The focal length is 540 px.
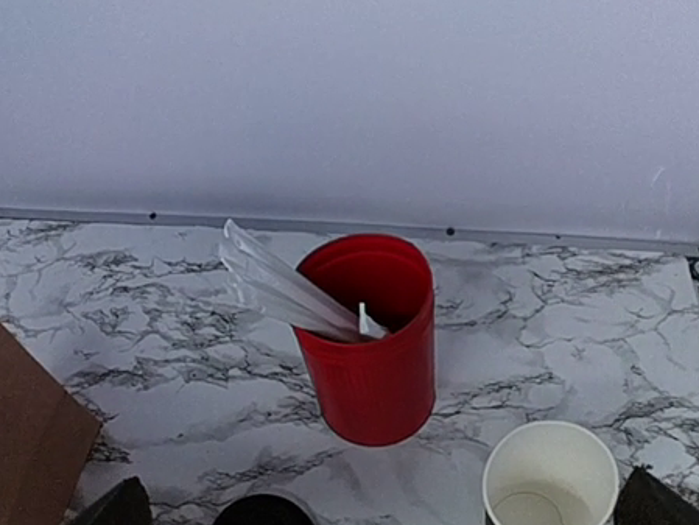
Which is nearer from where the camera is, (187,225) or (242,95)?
(242,95)

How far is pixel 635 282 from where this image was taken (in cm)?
53.5

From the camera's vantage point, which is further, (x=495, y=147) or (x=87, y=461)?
(x=495, y=147)

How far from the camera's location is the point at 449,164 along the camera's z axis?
0.583 m

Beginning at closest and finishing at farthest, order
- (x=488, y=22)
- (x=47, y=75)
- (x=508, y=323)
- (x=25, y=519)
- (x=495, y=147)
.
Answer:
1. (x=25, y=519)
2. (x=488, y=22)
3. (x=508, y=323)
4. (x=495, y=147)
5. (x=47, y=75)

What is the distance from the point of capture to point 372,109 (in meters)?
0.552

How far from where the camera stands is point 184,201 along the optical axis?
0.711 metres

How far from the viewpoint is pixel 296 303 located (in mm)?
349

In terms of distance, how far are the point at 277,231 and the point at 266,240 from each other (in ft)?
0.066

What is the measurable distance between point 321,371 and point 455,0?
345 mm

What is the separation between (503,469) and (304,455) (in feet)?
0.599

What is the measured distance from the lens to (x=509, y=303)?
21.27 inches

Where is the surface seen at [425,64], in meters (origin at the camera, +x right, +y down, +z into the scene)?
(0.074, -0.195, 0.503)

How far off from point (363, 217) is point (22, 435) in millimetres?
456

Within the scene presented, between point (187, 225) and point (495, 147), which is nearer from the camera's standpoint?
point (495, 147)

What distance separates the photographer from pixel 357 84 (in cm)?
53.6

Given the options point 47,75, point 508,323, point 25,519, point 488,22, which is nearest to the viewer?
point 25,519

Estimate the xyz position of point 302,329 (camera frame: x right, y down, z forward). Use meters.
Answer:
(-0.031, 0.045, 0.356)

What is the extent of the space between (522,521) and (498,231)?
0.354 m

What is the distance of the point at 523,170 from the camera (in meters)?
0.567

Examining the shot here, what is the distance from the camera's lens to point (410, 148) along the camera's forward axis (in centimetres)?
57.9

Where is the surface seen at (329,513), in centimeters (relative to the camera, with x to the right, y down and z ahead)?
(-1.8, 20.5, 40.8)

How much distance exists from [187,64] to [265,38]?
10.2 centimetres
